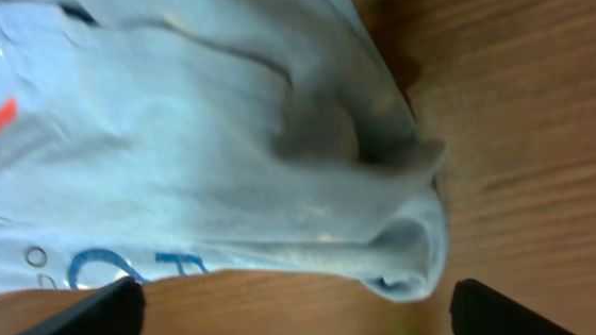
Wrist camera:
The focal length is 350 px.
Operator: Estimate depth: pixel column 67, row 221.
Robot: around 7.1 inches
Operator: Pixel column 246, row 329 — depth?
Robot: around 9.9 inches
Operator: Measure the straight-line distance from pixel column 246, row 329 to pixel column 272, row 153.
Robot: around 6.8 inches
